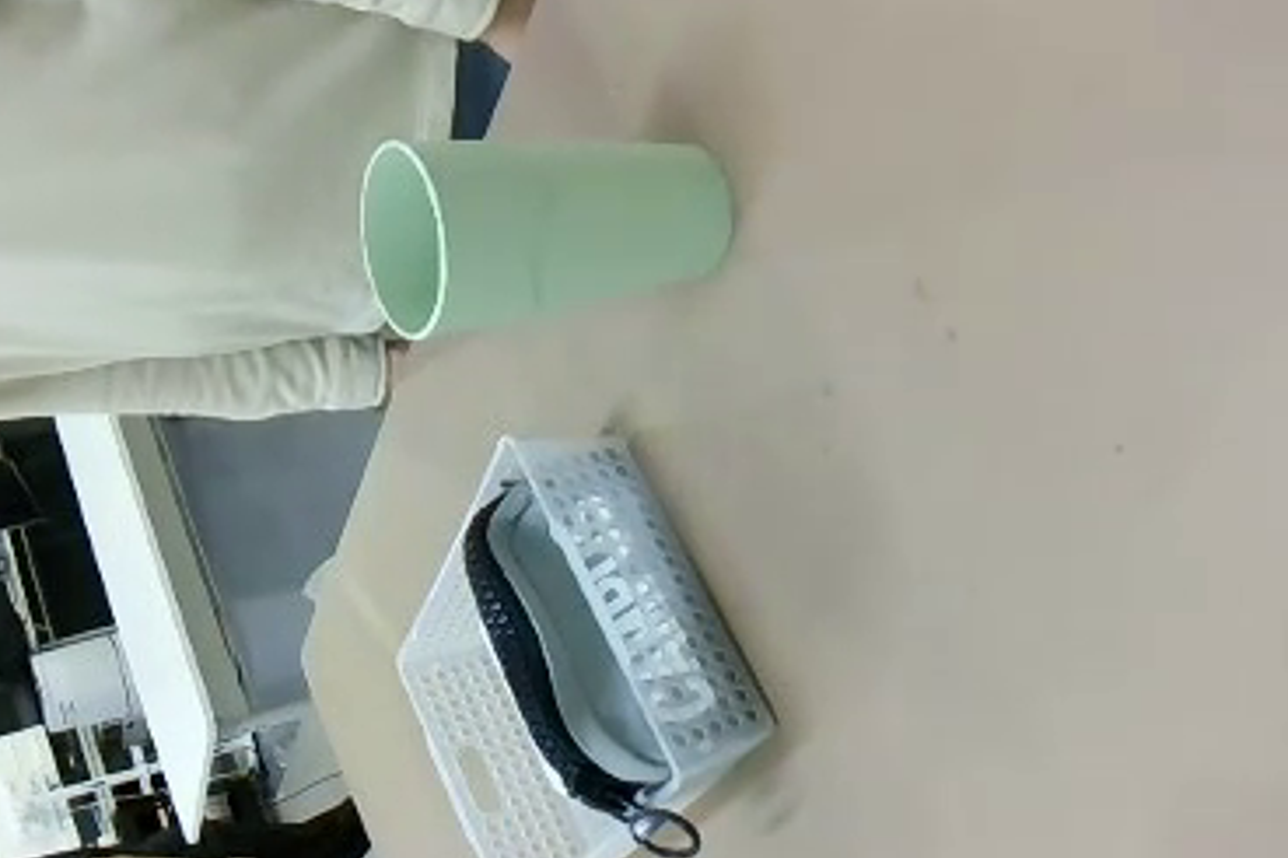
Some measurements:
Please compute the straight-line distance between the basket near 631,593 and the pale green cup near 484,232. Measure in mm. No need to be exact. 199
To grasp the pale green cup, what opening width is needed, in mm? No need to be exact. 69
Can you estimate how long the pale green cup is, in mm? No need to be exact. 159
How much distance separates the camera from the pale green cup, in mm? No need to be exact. 471
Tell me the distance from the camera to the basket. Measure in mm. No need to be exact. 599
